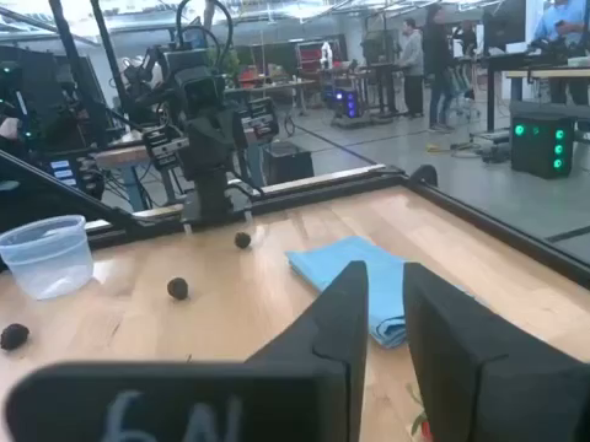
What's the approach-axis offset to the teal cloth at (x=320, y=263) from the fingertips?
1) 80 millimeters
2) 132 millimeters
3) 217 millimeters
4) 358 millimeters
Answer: 4) 358 millimeters
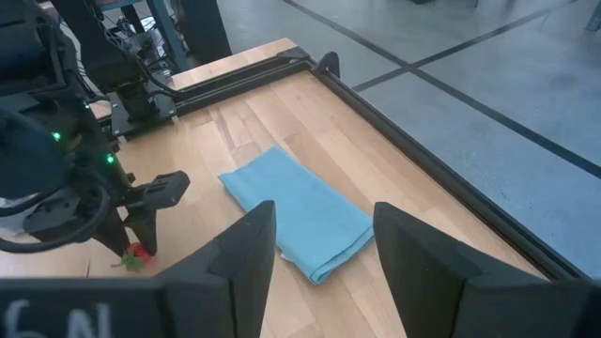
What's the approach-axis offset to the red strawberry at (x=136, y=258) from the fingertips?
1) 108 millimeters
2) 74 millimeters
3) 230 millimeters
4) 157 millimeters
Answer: 3) 230 millimeters
